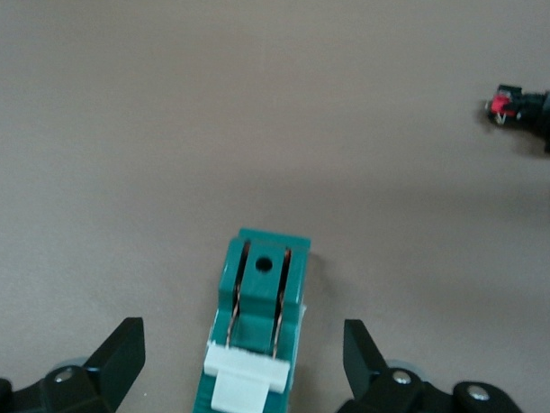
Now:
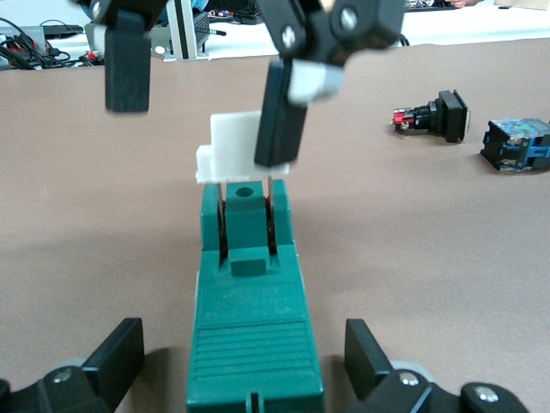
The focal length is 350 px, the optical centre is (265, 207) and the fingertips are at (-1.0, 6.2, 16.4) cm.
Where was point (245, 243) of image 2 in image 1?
[254, 314]
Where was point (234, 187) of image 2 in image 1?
[255, 253]
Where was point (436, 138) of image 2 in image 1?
[534, 140]
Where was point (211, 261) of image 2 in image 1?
[223, 323]
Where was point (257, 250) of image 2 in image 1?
[263, 325]
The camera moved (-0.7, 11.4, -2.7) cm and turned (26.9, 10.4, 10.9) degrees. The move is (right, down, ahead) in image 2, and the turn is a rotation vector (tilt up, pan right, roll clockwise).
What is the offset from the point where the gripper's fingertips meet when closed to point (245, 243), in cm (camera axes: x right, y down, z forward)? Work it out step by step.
Match in image 1: (254, 314)
Lens distortion: small
Without the rotation = (254, 314) rotated by (-26.9, -10.4, -10.9) degrees = (222, 556)
Shift in y = 556 - 243 = 313 px
Pixels from centre = 556 - 207 = 349 px
Depth = (focal length × move down - pixels from centre × move ahead) / shift = (350 × 11.4 - 349 × (-2.7)) / 313 = (3990 - (-942.3)) / 313 = 4932.3 / 313 = 15.8 cm
Right of the camera = (x - centre x) × depth / focal length = (245 - 265) × 15.8 / 350 = -0.9 cm
Down from the camera = (y - centre y) × depth / focal length = (243 - 207) × 15.8 / 350 = 1.6 cm
Offset = (right, down, depth) - fingertips = (-0.9, 1.6, 15.8) - (-1.0, 6.2, 16.4) = (0.1, -4.6, -0.6) cm
Is that point where the fingertips would close? no
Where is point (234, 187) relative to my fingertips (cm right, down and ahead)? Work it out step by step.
Match in image 1: (255, 253)
Lens distortion: small
Without the rotation = (255, 253) rotated by (-26.9, -10.4, -10.9) degrees = (210, 458)
Shift in y = 458 - 187 = 271 px
Pixels from centre = 458 - 207 = 251 px
Depth = (focal length × move down - pixels from centre × move ahead) / shift = (350 × 11.4 - 251 × (-2.7)) / 271 = (3990 - (-677.7)) / 271 = 4667.7 / 271 = 17.2 cm
Right of the camera = (x - centre x) × depth / focal length = (234 - 265) × 17.2 / 350 = -1.5 cm
Down from the camera = (y - centre y) × depth / focal length = (187 - 207) × 17.2 / 350 = -1.0 cm
Offset = (right, down, depth) - fingertips = (-1.5, -1.0, 17.2) - (-1.0, 6.2, 16.4) = (-0.5, -7.2, 0.8) cm
Is that point where the fingertips would close? no
